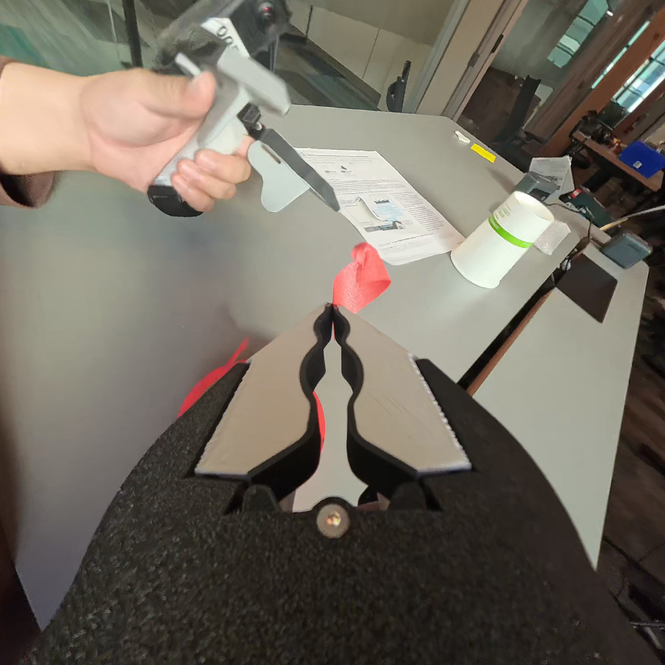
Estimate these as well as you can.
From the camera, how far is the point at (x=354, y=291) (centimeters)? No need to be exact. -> Looks like 16 centimeters.
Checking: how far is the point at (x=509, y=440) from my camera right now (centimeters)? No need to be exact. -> About 7 centimeters.
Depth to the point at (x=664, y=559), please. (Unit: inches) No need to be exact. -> About 54 inches from the camera.
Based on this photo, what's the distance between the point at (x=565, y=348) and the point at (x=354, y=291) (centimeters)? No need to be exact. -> Estimated: 42 centimeters.
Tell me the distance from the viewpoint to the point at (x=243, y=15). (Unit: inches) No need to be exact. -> 9 inches or so.
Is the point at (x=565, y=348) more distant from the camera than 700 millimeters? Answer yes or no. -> No
